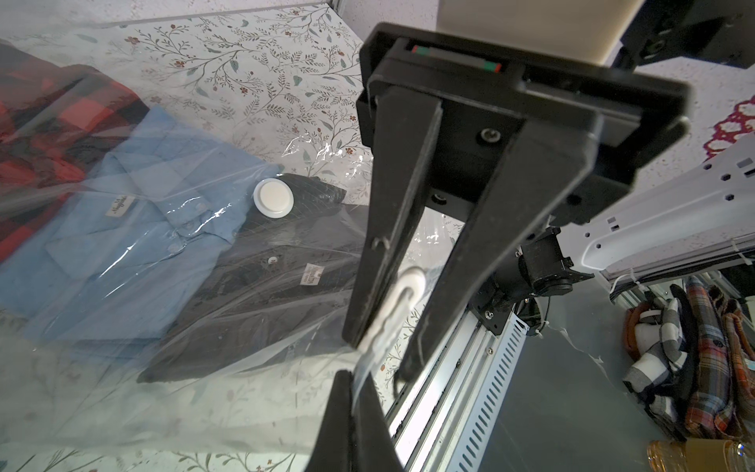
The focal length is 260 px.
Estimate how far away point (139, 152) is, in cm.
33.3
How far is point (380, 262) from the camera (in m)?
0.09
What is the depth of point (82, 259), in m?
0.27
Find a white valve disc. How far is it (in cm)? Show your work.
Pixel: (273, 198)
Endpoints: (255, 205), (292, 191)
Span in the image = sqrt((292 - 255)^2 + (205 - 191)^2) = 40 px
Actual span ≈ 5.5 cm
Distance = focal length * actual span / span in the image = 260 * 5.5 / 40 = 35.8 cm
